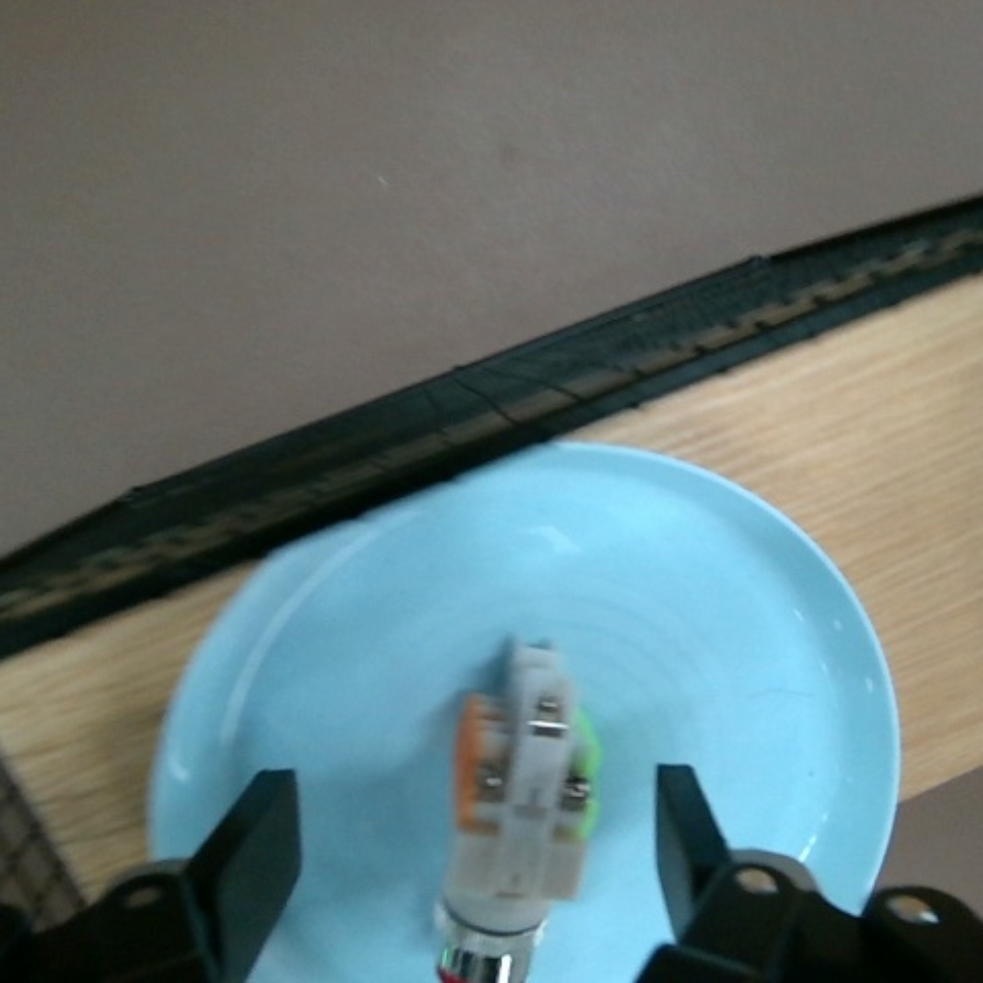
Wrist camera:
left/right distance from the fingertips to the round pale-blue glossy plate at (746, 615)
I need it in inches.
Maybe 2.6 in to the right.

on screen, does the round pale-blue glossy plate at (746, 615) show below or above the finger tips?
The round pale-blue glossy plate at (746, 615) appears above the finger tips in the shot.

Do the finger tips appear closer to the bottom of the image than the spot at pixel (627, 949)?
No.

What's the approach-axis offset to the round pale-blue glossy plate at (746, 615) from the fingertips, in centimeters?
4.2 cm from the fingertips.

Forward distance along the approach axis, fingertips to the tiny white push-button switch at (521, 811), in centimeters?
Approximately 1.0 cm.

